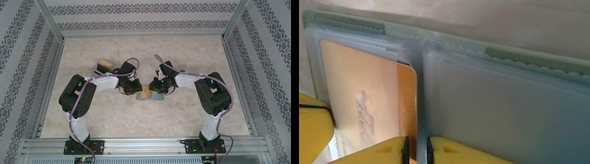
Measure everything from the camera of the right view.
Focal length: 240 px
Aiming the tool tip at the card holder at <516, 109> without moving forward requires 2.8 cm right and 2.8 cm up.
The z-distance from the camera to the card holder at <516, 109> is 7.0 cm.
